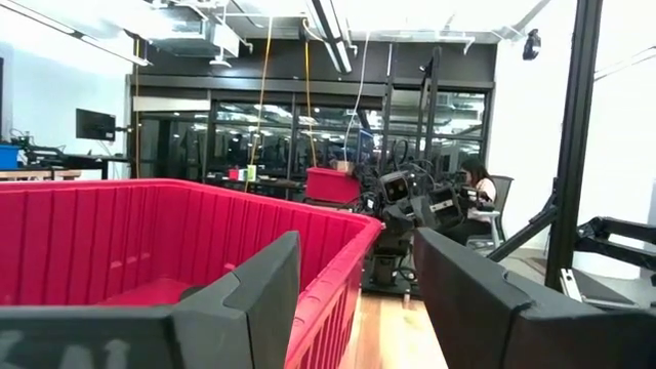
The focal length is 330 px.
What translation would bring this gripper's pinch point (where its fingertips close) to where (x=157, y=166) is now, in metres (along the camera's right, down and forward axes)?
(-2.223, -0.293, 4.122)

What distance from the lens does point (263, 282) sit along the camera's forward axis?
0.224ft

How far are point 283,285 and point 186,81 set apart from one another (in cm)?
492.7

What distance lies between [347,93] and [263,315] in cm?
436.0

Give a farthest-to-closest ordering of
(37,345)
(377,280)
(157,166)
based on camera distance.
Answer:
(157,166)
(377,280)
(37,345)

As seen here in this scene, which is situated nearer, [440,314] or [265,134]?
[440,314]

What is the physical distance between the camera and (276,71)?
4.355m

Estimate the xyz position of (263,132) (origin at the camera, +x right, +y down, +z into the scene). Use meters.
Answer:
(-0.855, -0.714, 4.296)

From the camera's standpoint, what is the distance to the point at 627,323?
39mm

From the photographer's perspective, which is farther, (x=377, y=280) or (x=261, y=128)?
(x=261, y=128)

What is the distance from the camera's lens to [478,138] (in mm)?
4056

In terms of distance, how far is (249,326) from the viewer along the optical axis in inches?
2.24

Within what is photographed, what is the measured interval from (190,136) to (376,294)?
4.241 meters

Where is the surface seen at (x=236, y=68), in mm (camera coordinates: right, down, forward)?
(-1248, -1593, 4400)

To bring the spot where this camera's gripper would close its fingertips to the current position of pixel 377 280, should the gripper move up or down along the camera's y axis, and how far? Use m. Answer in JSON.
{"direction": "down", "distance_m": 0.147}

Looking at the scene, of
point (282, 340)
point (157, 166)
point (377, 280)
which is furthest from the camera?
point (157, 166)

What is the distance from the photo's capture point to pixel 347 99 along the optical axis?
424.6 centimetres

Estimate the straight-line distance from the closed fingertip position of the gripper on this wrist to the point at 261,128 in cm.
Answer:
435.8

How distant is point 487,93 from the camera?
4.069m

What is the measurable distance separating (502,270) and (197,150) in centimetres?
456.3

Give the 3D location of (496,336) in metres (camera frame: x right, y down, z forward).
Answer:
(0.032, 0.029, 0.063)

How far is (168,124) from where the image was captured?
4257mm

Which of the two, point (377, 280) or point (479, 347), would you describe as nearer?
point (479, 347)

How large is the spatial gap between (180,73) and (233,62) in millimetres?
717

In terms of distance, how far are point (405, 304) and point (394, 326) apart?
6.8 cm

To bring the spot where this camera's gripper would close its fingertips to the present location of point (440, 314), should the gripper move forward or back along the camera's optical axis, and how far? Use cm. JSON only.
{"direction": "back", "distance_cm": 2.3}

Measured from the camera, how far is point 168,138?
4.252 metres
